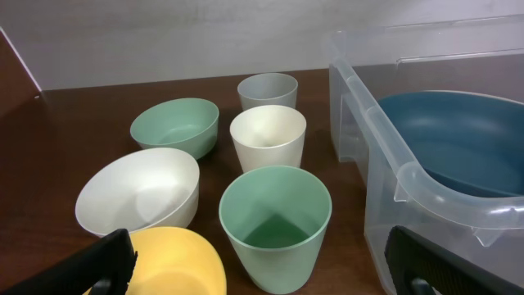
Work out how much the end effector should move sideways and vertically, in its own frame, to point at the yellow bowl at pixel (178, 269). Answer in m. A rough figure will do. Left 0.07 m, down 0.13 m.
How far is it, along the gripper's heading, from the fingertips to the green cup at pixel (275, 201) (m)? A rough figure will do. 0.12 m.
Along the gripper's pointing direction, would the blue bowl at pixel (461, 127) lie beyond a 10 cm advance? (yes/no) Yes.
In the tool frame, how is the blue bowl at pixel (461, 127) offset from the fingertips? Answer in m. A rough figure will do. Right 0.25 m, down 0.05 m, forward 0.23 m.
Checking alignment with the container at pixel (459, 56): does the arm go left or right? Right.
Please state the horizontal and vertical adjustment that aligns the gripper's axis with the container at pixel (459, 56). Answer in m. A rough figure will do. Right 0.24 m, up 0.03 m.
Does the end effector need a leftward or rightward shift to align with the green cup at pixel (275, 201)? Right.
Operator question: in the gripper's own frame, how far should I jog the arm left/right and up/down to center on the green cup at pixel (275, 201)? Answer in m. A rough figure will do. Right 0.01 m, down 0.07 m.
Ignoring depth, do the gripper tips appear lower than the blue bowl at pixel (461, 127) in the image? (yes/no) Yes.
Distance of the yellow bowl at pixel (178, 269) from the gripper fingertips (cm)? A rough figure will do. 17 cm.
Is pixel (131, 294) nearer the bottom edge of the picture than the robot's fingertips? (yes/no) Yes.
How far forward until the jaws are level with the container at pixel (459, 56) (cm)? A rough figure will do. 27 cm.
